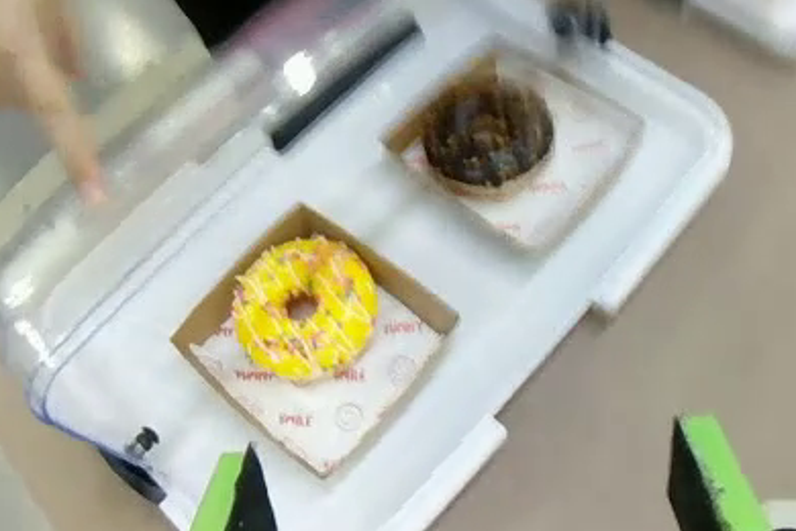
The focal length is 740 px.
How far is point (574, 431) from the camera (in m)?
0.441
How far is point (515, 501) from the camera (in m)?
0.424
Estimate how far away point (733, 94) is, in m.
0.552
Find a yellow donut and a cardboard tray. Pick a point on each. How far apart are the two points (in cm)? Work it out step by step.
Yellow donut: pixel (305, 299), depth ≈ 47.7 cm
Cardboard tray: pixel (321, 421), depth ≈ 45.3 cm
Gap in the image plane ≈ 7.7 cm
Depth gap = 47.7 - 45.3 = 2.4 cm
Distance = √(gap in the image plane² + depth gap²) = √(7.7² + 2.4²) = 8.1 cm
